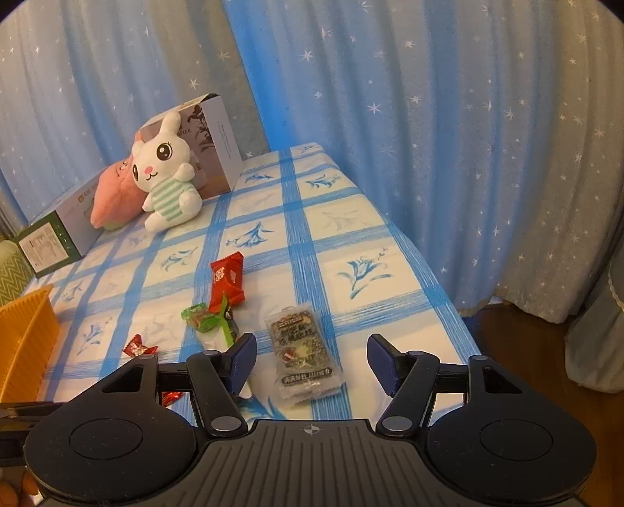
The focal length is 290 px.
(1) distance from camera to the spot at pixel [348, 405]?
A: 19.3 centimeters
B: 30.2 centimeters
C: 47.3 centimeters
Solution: A
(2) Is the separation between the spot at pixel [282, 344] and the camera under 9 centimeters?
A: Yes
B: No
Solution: B
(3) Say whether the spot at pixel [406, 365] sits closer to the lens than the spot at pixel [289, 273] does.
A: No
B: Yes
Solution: B
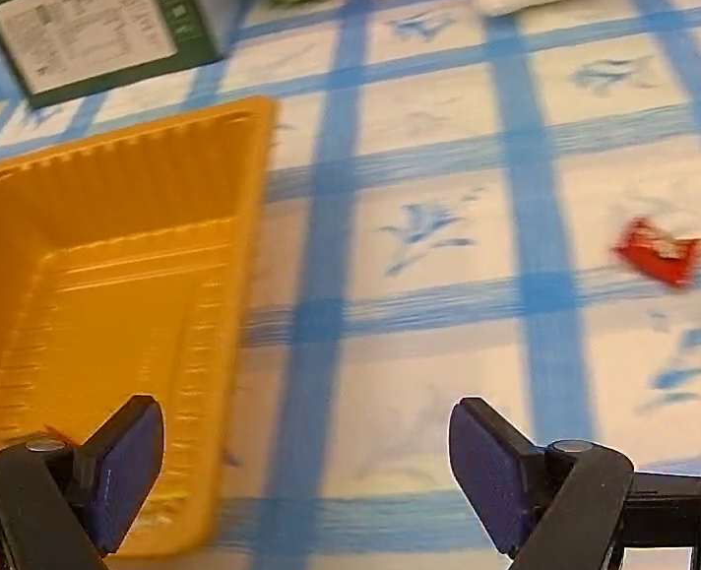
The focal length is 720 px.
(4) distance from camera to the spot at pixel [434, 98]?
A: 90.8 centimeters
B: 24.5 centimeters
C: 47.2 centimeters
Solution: C
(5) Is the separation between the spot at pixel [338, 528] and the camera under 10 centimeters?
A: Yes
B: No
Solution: B
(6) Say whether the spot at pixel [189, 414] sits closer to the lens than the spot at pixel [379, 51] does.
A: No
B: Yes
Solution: B
